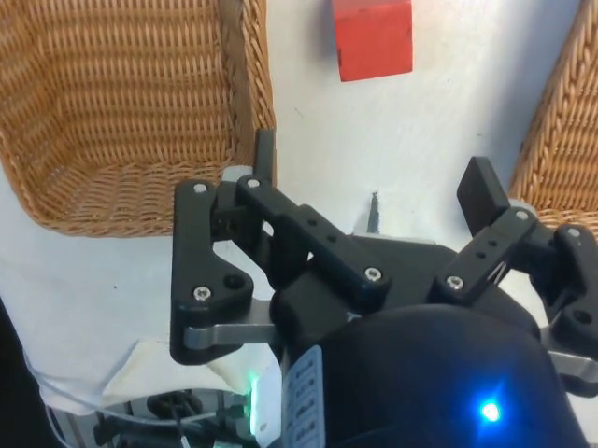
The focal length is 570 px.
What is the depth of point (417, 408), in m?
0.100
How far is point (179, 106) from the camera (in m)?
0.435
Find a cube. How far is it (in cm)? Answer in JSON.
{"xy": [374, 38], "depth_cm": 36.1}
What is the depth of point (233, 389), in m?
0.658
